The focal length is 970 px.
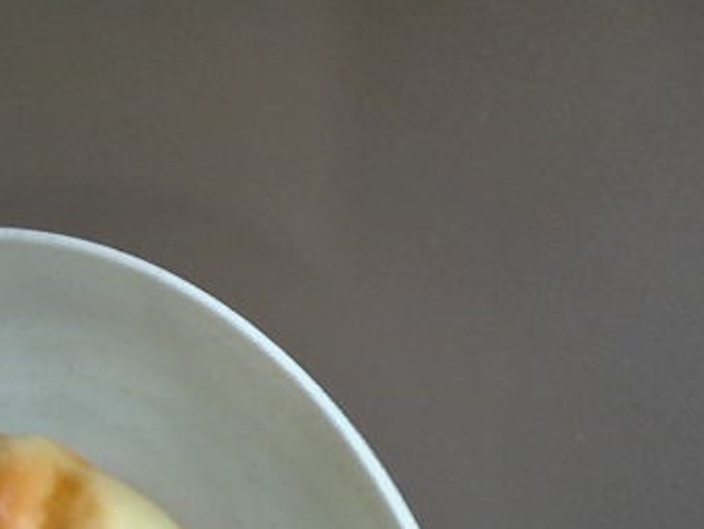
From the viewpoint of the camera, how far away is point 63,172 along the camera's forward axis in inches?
7.80

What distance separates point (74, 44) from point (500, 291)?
0.100 m

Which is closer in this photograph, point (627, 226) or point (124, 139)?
point (627, 226)

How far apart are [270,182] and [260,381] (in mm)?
39

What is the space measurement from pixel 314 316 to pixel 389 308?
1.5cm

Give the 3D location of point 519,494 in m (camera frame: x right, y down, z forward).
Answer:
(0.030, 0.041, 0.171)

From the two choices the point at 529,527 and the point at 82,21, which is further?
the point at 82,21

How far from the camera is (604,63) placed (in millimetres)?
174

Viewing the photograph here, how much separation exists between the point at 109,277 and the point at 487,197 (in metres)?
0.071

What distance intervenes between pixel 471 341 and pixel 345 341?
24 mm

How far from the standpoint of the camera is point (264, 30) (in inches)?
7.49

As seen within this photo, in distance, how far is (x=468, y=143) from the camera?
0.179 metres

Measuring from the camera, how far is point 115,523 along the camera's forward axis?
0.163 metres

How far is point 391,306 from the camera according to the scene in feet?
0.590

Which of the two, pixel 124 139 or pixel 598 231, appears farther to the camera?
pixel 124 139

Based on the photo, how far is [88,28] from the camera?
0.654ft

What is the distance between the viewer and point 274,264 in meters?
0.186

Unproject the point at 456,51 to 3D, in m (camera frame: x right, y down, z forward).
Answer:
(0.020, -0.040, 0.181)

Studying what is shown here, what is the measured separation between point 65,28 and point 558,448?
128 millimetres

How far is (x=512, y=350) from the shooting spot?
174 mm

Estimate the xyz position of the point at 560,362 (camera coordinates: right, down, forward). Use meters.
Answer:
(0.038, 0.018, 0.172)
